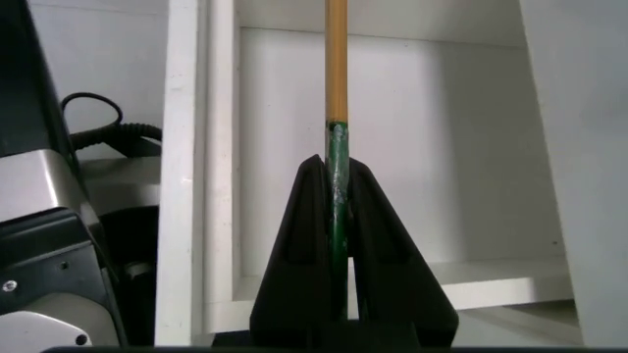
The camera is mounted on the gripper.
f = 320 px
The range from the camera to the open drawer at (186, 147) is 0.181 meters.
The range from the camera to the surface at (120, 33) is 0.733 meters.
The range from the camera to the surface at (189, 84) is 0.182 meters.
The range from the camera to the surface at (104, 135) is 0.498 meters.
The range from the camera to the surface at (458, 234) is 0.349 meters.
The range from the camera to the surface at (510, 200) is 0.359 meters.
